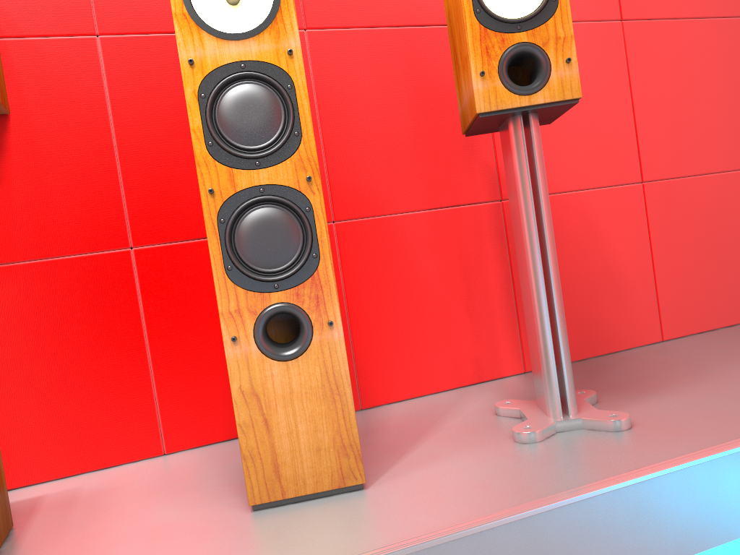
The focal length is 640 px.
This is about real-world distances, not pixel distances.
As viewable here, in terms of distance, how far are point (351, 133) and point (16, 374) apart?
3.23 feet

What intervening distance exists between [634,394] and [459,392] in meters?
0.46

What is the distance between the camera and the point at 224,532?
40.5 inches

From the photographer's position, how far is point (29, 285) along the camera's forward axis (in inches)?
56.8

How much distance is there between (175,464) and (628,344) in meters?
1.35

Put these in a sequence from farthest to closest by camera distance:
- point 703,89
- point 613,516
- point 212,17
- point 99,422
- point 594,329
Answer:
point 703,89
point 594,329
point 99,422
point 212,17
point 613,516

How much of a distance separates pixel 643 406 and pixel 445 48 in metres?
1.07

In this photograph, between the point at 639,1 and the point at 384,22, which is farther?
the point at 639,1

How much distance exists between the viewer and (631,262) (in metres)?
1.97

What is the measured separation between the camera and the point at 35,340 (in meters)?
1.44

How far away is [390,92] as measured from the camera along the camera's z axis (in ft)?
5.65

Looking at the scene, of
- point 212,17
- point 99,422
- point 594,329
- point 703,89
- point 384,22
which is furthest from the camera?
point 703,89

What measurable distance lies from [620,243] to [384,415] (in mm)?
926

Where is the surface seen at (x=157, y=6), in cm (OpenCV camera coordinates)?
(-51, -65, 153)

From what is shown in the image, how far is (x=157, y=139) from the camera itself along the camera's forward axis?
153 centimetres

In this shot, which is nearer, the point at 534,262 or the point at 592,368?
the point at 534,262

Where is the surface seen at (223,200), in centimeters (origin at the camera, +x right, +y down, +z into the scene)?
(-25, -13, 107)

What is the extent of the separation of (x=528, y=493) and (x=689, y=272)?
1.33 m

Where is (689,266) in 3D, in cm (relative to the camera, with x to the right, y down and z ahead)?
(101, -4, 204)

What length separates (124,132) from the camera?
4.95 feet

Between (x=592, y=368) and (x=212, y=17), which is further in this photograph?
(x=592, y=368)

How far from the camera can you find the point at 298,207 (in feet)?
3.58

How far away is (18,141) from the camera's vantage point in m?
1.44
